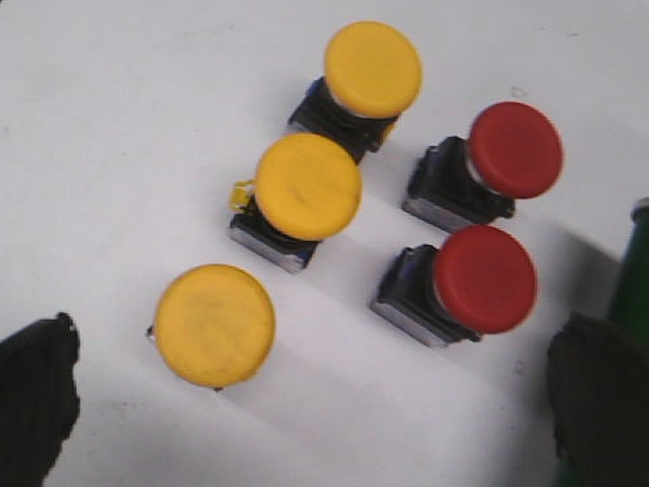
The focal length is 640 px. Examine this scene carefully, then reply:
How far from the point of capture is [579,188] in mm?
332

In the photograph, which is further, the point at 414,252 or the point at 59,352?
the point at 414,252

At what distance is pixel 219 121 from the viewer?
0.295 meters

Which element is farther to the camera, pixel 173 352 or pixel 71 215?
pixel 71 215

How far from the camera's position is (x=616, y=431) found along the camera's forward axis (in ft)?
0.278

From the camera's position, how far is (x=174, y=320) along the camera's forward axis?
0.658 feet

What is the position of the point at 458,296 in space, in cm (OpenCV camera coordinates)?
(4.6, 1.8, 22.4)

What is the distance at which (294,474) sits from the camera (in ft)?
0.889

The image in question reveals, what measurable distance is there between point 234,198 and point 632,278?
0.522 ft

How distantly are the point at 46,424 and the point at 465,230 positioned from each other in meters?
0.172

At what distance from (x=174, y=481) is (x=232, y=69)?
0.594 ft

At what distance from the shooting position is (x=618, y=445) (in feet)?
0.275

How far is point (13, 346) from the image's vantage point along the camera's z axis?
0.085 metres

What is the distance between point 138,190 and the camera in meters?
0.280

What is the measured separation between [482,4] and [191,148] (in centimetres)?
17.6

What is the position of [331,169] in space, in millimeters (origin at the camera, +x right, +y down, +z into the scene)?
(2, -26, 224)

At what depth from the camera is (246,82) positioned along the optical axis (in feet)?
0.991

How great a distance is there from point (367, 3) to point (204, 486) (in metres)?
0.239

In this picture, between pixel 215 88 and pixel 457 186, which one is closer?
pixel 457 186

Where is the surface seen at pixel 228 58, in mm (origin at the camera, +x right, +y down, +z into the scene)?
(-46, -88, 302)

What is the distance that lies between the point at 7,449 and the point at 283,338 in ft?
0.672

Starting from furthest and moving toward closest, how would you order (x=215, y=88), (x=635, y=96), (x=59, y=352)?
(x=635, y=96)
(x=215, y=88)
(x=59, y=352)

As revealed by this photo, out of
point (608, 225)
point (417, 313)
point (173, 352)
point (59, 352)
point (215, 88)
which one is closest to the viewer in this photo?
point (59, 352)
